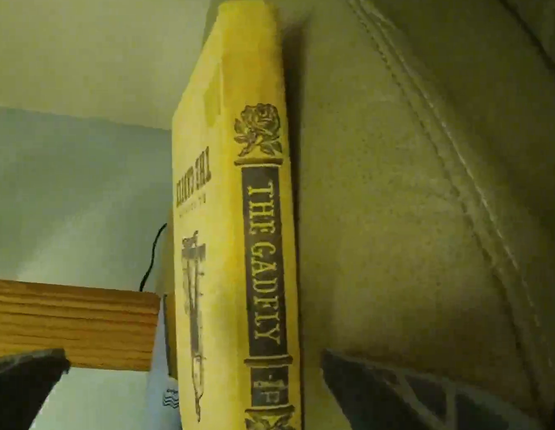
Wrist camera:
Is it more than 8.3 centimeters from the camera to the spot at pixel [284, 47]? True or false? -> true
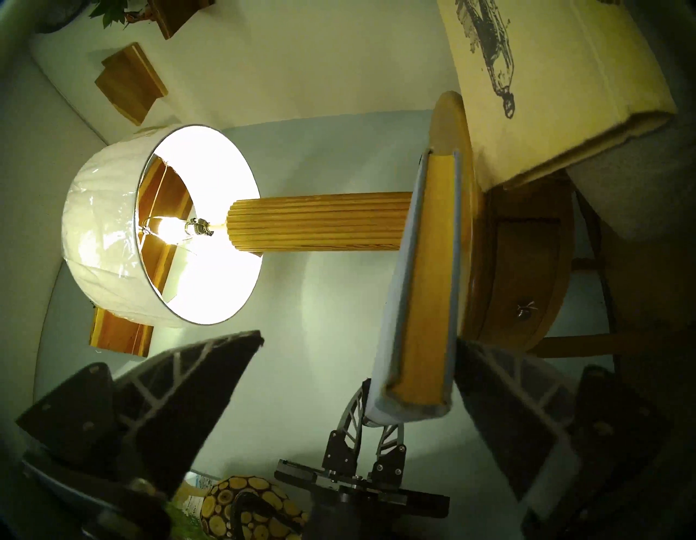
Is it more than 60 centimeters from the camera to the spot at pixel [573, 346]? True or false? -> false
